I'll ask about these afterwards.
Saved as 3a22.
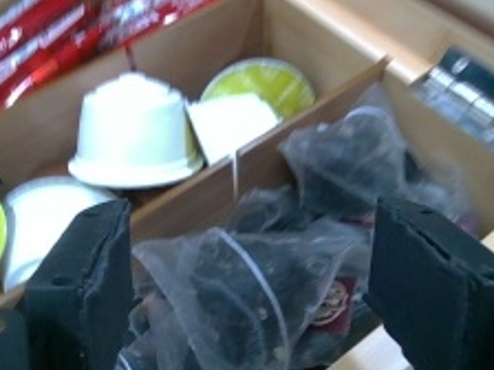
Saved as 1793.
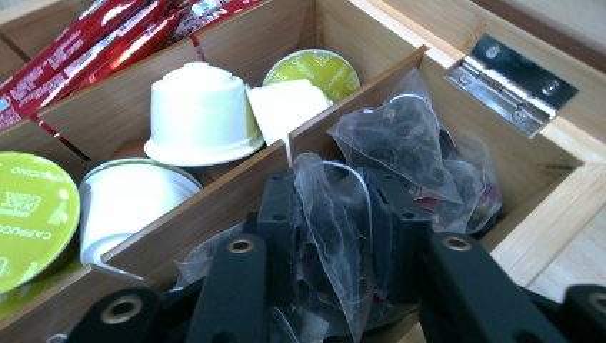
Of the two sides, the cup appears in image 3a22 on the left.
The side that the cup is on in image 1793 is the left.
